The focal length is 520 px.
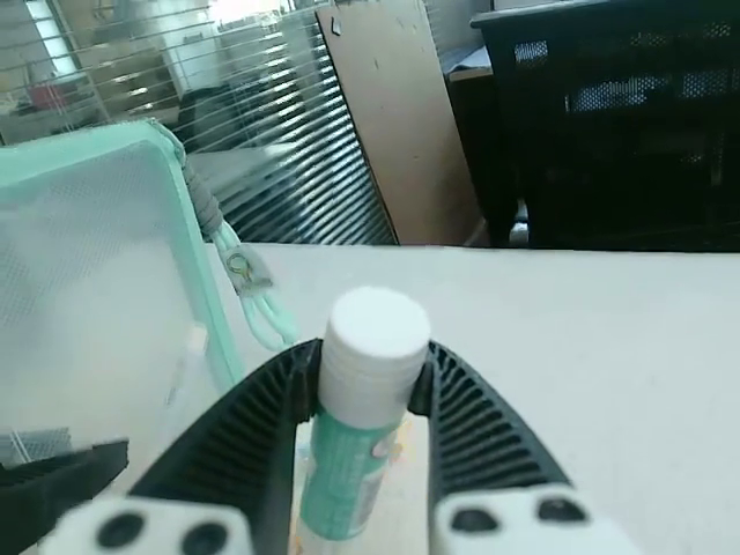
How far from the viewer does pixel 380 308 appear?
0.403 ft

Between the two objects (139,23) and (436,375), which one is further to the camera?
(139,23)

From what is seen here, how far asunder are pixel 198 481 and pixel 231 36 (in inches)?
42.97

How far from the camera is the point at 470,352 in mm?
407

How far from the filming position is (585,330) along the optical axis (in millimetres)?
405

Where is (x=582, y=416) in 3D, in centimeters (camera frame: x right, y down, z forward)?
(12.7, 8.8, 32.9)

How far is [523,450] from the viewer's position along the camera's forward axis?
0.303 feet

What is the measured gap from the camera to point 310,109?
3.982 feet

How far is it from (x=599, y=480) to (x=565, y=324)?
153mm

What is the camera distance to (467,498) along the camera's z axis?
0.080 meters

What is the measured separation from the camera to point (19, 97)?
2.363 feet

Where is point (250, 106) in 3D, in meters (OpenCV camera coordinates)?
(-0.267, -0.350, 1.070)

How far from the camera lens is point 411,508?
0.938 ft

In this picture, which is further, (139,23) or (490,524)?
(139,23)

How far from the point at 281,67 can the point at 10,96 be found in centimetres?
55.0

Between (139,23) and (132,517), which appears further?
(139,23)

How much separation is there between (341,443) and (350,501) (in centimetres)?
2.3
